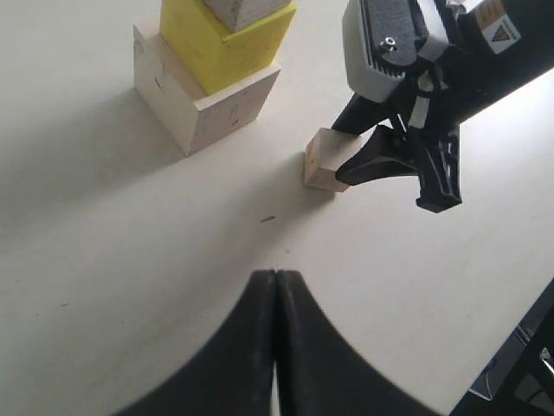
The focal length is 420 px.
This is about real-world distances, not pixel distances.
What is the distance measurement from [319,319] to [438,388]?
32.5cm

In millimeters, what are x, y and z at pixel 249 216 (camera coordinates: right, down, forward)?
(-22, 24, 362)

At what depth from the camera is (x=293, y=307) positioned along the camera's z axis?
0.093m

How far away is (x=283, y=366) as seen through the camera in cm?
9.0

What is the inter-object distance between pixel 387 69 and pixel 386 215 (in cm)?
20.0

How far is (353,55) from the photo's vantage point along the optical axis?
0.774 ft

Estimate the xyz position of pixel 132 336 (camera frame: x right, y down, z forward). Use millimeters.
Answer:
(-101, 105, 305)

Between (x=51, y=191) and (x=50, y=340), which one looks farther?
(x=51, y=191)

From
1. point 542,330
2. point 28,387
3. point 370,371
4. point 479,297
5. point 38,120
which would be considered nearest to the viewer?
point 370,371

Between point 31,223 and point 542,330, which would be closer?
point 31,223

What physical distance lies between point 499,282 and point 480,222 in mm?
59

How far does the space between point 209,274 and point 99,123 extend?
15.4 centimetres

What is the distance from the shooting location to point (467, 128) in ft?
1.547

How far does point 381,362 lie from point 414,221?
13.3cm

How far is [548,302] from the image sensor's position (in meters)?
0.501

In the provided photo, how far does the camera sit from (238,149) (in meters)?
0.382

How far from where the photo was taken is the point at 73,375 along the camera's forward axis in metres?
0.286

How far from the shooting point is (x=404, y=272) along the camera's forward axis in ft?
1.264

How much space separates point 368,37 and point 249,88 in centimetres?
11.4

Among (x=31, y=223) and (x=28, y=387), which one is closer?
(x=28, y=387)

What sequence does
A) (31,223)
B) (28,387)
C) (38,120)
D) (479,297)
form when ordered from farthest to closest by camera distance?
1. (479,297)
2. (38,120)
3. (31,223)
4. (28,387)

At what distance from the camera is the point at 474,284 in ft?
1.318

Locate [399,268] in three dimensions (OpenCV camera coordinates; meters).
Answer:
(0.112, 0.072, 0.386)
